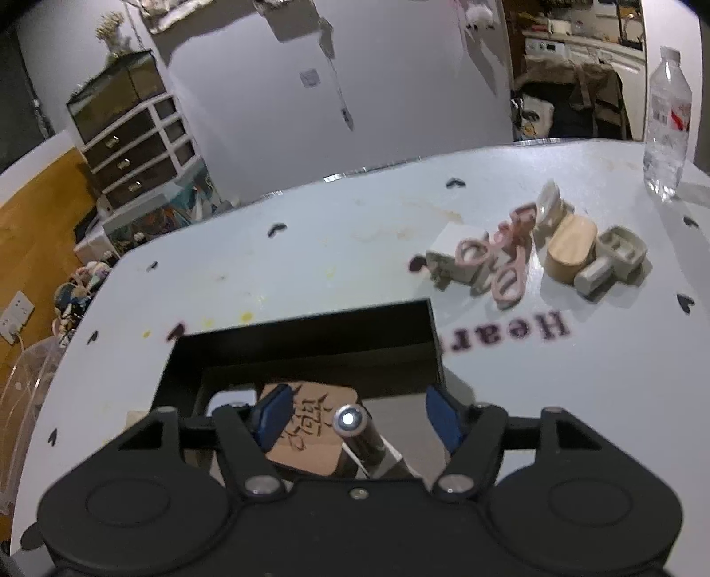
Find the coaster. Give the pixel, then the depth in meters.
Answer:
(306, 430), 0.206 meters

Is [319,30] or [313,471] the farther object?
[319,30]

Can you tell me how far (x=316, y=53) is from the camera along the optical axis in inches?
31.51

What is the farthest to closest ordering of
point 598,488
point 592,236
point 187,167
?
point 187,167, point 592,236, point 598,488

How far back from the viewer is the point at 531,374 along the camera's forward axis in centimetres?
21.5

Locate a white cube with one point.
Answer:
[456,253]

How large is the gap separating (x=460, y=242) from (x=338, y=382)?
15.8 cm

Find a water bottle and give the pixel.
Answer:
(665, 116)

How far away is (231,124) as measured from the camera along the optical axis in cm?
95.2

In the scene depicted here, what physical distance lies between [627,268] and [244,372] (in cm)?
35.1

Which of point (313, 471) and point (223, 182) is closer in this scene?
point (313, 471)

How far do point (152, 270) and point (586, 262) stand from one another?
60.4 cm

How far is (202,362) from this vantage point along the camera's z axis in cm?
25.0

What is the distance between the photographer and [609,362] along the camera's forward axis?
7.80 inches

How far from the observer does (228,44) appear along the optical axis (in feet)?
2.416

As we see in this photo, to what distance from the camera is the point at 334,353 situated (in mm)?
240

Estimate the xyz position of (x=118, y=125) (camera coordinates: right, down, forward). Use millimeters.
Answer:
(-749, -559, 689)

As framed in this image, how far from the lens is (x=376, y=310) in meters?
0.204

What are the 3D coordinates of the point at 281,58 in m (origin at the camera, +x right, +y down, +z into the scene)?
(-0.254, -0.787, 0.802)

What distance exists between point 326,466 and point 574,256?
262 mm

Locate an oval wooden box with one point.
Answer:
(570, 248)
